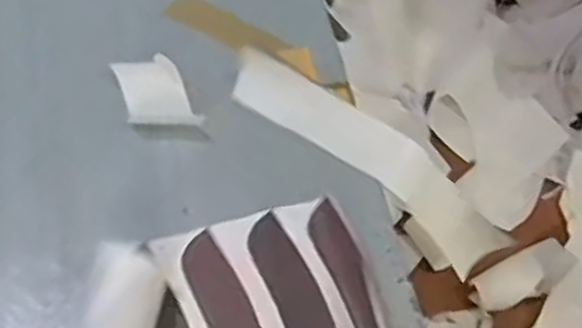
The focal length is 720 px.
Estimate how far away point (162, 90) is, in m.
0.86
